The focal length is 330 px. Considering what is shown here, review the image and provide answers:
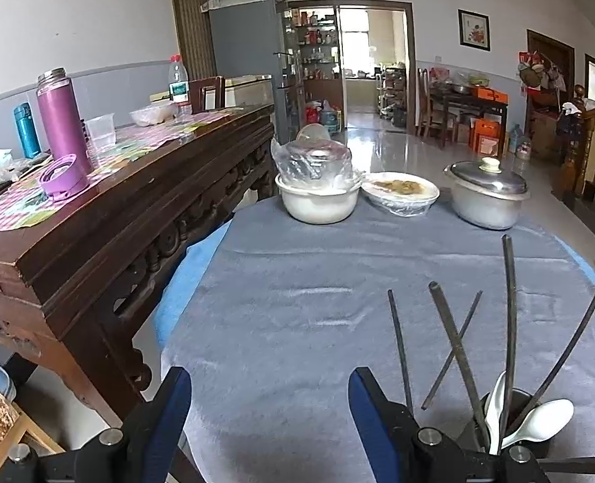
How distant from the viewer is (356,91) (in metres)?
4.807

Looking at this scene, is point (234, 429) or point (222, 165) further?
point (222, 165)

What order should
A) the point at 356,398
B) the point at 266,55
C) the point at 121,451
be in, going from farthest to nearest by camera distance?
the point at 266,55 → the point at 356,398 → the point at 121,451

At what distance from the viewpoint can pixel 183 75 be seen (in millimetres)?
960

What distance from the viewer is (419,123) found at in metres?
4.360

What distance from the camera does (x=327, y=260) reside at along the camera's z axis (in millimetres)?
563

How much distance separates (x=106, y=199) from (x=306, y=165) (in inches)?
14.63

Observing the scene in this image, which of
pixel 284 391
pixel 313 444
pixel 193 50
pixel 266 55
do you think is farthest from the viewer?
pixel 266 55

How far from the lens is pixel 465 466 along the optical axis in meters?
0.057

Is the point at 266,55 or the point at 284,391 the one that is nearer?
the point at 284,391

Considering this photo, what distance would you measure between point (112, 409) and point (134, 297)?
6.92 inches

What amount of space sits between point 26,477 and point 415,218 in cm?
74.2

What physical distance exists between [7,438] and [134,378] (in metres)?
0.546

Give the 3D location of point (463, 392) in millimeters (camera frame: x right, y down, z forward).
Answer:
(199, 166, 316)

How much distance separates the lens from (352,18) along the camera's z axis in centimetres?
402.5

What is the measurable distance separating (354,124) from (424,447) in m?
5.257

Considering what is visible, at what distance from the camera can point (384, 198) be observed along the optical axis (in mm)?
713

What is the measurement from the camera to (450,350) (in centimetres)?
37.2

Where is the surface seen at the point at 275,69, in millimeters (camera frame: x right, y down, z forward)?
(-170, -1632, 2756)

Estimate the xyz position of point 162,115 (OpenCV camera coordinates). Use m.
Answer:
(-0.408, -0.410, 0.911)

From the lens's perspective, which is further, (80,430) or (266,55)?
(266,55)

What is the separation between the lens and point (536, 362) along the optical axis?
33.5 cm

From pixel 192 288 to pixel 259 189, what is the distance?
66.4cm
